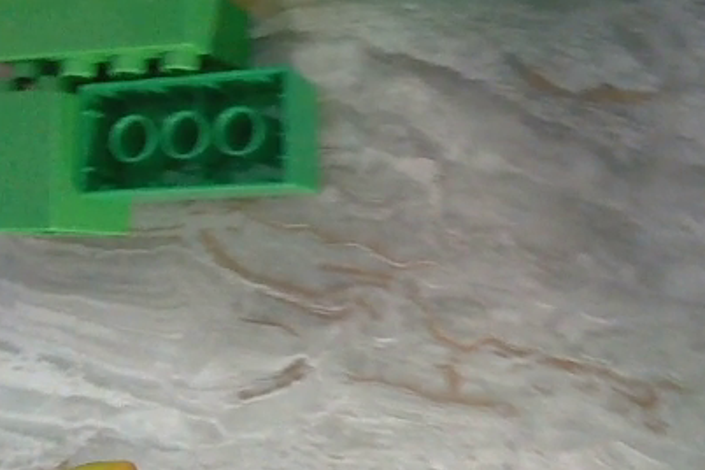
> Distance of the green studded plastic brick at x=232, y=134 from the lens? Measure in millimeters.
Around 185mm.
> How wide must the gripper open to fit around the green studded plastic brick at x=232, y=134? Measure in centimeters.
The green studded plastic brick at x=232, y=134: about 3.3cm.
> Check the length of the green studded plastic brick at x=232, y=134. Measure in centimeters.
I make the green studded plastic brick at x=232, y=134 about 6.7cm.
